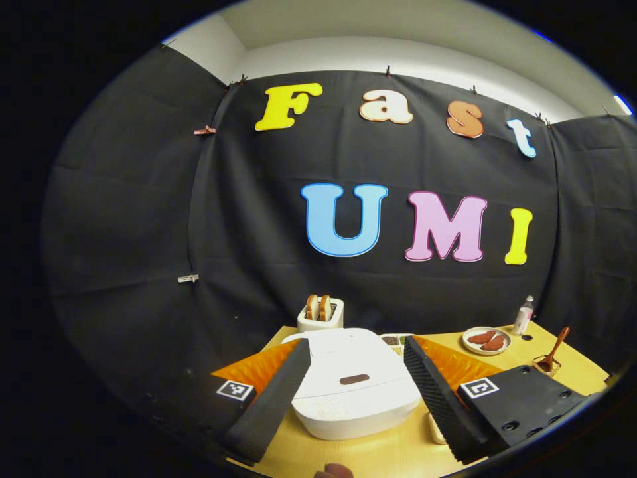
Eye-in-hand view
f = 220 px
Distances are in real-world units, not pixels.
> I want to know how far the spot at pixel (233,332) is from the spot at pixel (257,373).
39.4 inches
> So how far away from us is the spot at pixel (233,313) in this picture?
35.2 inches
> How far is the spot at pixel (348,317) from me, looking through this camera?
32.1 inches
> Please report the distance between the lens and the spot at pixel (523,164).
23.3 inches
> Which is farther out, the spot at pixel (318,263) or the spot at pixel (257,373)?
the spot at pixel (318,263)
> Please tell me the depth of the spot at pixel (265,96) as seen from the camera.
30.8 inches
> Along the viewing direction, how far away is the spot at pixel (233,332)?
35.2 inches
